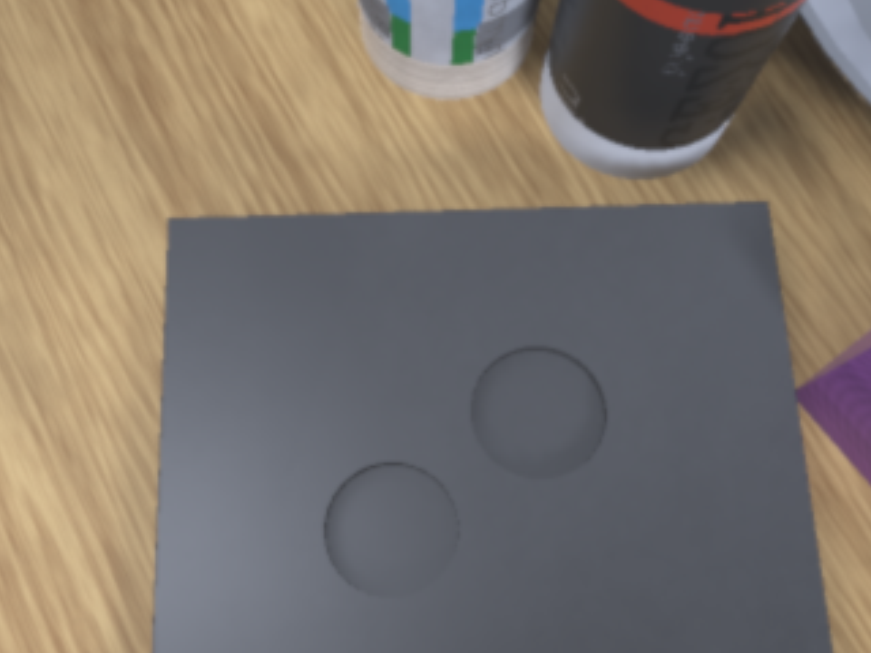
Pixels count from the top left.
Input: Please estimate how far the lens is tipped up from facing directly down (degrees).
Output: 19
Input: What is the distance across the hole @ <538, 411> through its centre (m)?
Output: 0.03
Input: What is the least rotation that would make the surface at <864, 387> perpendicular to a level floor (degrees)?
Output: 0
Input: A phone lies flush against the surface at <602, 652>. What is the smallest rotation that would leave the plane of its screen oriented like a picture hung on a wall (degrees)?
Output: 90
